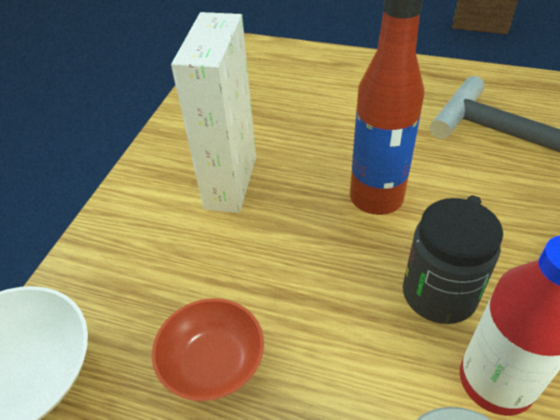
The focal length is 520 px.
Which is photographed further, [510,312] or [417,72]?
[417,72]

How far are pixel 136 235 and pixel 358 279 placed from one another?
0.776 ft

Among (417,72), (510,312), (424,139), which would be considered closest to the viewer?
(510,312)

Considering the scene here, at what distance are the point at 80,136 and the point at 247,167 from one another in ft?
4.692

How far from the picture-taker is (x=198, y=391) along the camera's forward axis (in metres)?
0.426

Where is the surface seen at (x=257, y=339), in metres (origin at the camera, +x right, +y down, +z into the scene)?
(-0.019, 0.110, 0.443)

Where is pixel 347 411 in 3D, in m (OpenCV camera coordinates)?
(0.054, 0.161, 0.418)

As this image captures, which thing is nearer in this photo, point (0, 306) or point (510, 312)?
point (510, 312)

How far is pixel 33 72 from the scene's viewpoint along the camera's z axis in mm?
2131

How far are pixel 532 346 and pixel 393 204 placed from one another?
23.9 cm

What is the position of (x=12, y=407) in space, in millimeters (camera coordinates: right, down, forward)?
(-218, 161, 428)

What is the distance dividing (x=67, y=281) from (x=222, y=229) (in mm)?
160

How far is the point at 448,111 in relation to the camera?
63.2 cm

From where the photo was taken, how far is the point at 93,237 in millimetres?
553

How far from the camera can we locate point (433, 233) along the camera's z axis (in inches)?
16.13

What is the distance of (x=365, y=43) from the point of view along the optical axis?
2175 millimetres

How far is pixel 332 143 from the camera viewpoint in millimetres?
640

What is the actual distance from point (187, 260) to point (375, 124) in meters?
0.228

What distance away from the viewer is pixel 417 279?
0.441 meters

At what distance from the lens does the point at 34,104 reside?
1977mm

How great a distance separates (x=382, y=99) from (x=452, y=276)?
162 mm

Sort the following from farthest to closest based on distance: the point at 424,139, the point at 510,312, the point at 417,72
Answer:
the point at 424,139, the point at 417,72, the point at 510,312
